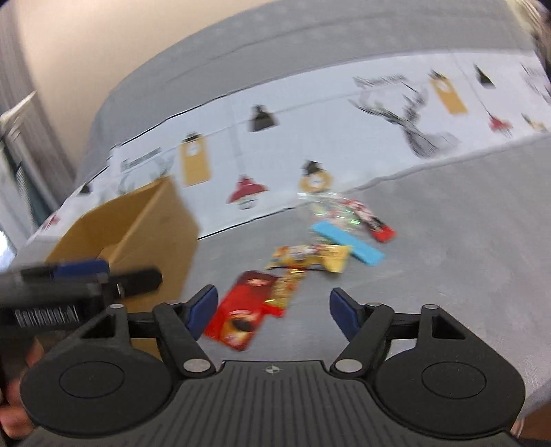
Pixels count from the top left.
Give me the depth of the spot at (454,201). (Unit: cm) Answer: About 30.8 centimetres.
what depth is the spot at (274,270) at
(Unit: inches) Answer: I'd say 13.3 inches.
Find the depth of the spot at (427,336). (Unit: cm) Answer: It's about 6.7 centimetres away.
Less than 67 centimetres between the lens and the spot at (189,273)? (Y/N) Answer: Y
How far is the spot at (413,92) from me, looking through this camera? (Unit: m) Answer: I'd estimate 0.447 metres.
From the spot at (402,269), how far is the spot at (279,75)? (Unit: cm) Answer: 48.3 centimetres
